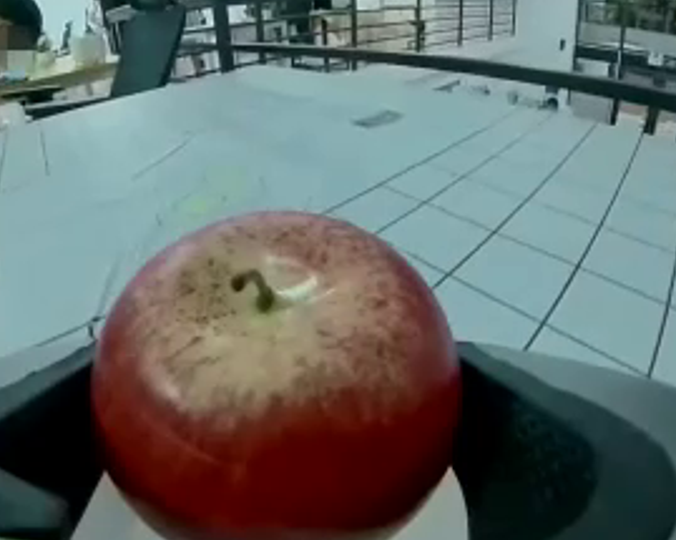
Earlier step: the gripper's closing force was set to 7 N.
### 200mm: is the apple @ (277, 383) farther than that from the camera? Yes or no?
No

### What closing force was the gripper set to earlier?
The gripper's closing force was set to 7 N.

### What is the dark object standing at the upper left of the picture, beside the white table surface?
It looks like the back of a dark chair.

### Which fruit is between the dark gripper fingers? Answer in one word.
Apple

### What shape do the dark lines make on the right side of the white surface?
They form a grid of four-sided cells.

